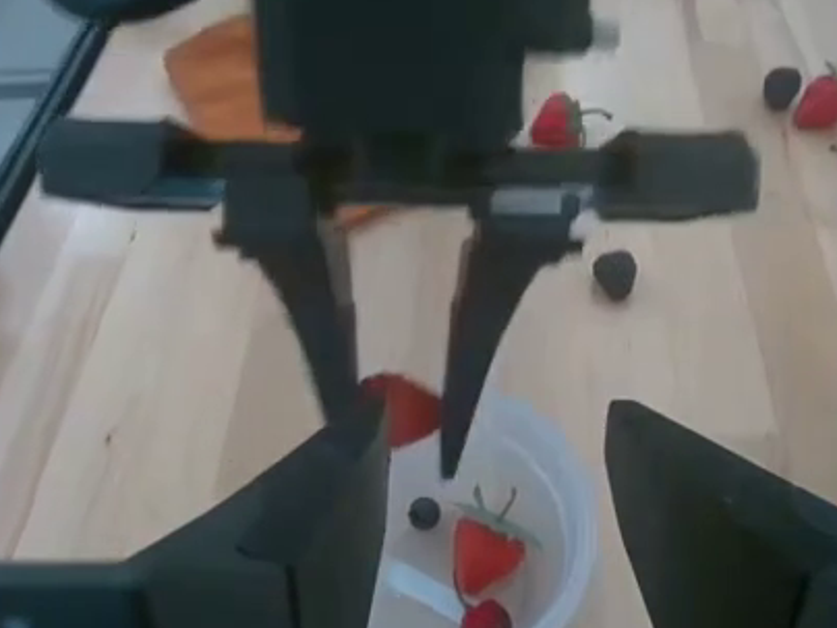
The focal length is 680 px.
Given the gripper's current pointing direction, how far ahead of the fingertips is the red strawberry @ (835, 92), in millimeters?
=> 360 millimeters
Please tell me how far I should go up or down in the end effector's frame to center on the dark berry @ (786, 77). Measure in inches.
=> up by 2.4 inches
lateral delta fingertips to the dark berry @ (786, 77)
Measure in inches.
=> right by 8.8 inches
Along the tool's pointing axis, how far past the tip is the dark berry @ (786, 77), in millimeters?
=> 385 millimeters
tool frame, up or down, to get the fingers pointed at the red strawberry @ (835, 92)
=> up
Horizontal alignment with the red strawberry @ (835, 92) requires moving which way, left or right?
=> right
